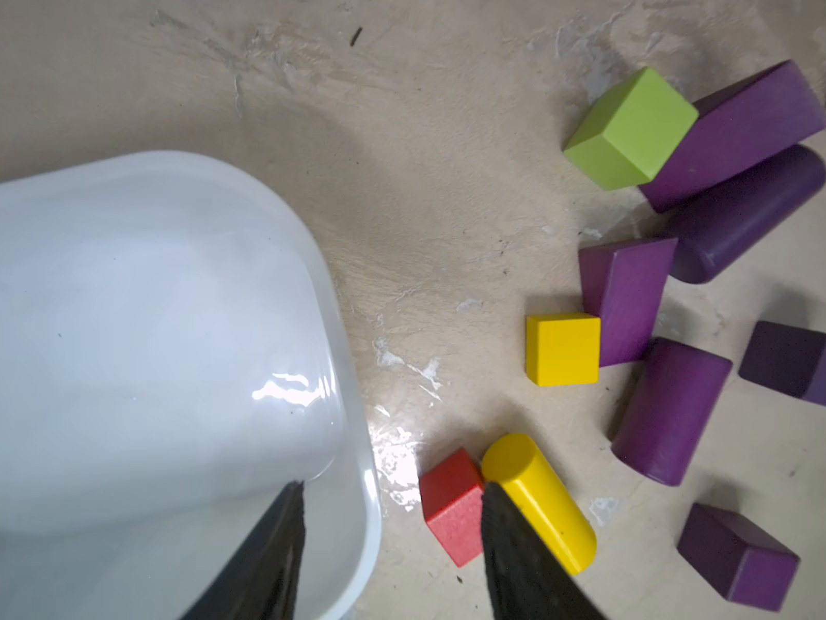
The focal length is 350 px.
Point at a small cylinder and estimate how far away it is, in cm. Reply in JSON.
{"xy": [684, 375], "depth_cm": 15.7}
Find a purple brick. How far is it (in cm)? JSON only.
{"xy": [622, 269], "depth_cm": 15.2}
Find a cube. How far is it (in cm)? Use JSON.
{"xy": [636, 123], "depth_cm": 13.7}
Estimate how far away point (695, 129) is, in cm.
14.8
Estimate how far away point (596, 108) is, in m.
0.155
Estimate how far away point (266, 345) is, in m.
0.176
